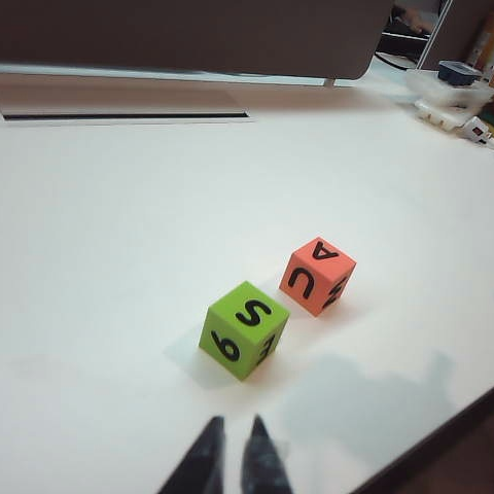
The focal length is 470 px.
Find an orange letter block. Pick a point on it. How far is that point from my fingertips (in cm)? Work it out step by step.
Where the fingertips would meet: pixel (237, 435), depth: about 9.5 cm
Orange letter block: pixel (319, 270), depth: about 44.8 cm
Forward = object depth - fingertip depth = 44.8 - 9.5 = 35.3 cm
Right of the fingertips: about 4.4 cm
Down from the fingertips: about -1.7 cm
Total distance = sqrt(forward^2 + right^2 + down^2) = sqrt(35.3^2 + 4.4^2 + (-1.7)^2) = 35.6 cm
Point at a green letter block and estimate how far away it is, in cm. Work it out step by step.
Position in the image: (246, 321)
Edge pixels: (216, 359), (267, 297)
Apparent span = sqrt((267 - 216)^2 + (359 - 297)^2) = 80 px
Physical span: about 6.6 cm
Depth = focal length * physical span / apparent span = 470 * 6.6 / 80 = 38.8 cm
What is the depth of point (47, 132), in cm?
58.2
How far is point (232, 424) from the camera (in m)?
0.36
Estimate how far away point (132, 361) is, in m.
0.37
